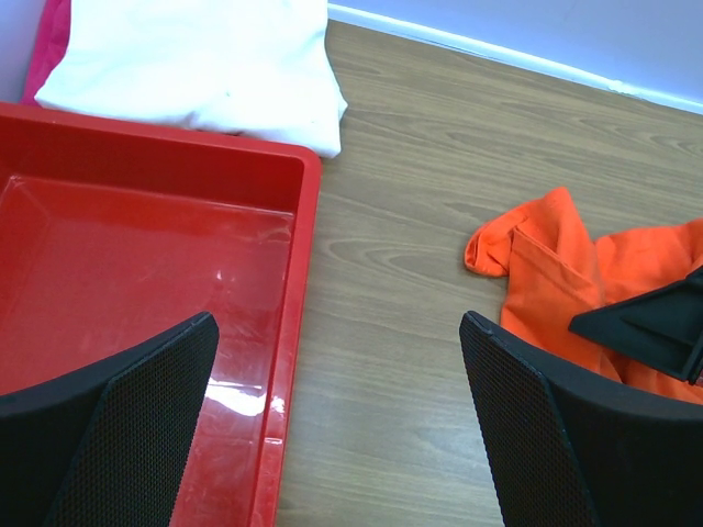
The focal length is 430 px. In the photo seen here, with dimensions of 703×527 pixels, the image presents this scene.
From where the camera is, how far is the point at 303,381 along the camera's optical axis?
343mm

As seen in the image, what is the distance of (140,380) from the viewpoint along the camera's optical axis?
0.320 ft

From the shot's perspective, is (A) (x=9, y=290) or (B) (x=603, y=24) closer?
(A) (x=9, y=290)

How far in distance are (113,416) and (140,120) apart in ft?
1.04

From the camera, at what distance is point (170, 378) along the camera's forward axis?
11.3cm

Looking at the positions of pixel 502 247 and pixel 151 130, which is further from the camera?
pixel 502 247

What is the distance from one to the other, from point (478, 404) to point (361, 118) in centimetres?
39.7

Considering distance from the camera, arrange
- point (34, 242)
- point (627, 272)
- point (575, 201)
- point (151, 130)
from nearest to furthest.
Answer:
point (151, 130)
point (34, 242)
point (627, 272)
point (575, 201)

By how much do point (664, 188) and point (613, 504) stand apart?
54.1 cm

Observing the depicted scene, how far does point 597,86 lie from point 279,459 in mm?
582

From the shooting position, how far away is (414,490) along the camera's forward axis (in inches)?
12.61

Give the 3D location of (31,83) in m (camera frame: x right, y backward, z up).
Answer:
(-0.283, -0.372, 0.162)

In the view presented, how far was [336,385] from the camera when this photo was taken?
345 millimetres

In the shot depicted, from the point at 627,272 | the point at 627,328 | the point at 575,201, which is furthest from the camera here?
the point at 575,201

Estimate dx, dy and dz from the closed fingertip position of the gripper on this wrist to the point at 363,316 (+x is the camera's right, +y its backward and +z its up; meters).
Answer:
(0.014, -0.223, -0.023)

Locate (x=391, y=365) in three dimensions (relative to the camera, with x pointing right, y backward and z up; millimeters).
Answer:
(31, -358, -80)

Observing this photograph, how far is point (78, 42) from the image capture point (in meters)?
0.37

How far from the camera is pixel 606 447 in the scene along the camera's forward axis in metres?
0.06

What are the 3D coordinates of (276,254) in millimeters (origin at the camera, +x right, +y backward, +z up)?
(-69, -382, 13)

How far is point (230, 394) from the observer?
1.077ft

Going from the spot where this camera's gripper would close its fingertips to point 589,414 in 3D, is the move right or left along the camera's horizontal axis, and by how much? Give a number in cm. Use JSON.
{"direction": "right", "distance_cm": 4.4}

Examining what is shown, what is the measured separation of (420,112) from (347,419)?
1.113 ft

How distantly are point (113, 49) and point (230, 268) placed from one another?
215 mm

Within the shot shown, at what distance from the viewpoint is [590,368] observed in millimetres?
337

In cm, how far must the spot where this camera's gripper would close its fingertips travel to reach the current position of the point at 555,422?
8.3

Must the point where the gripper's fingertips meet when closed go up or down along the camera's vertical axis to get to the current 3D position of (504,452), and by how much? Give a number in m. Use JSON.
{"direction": "down", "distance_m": 0.027}

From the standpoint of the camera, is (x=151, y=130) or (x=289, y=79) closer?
(x=151, y=130)
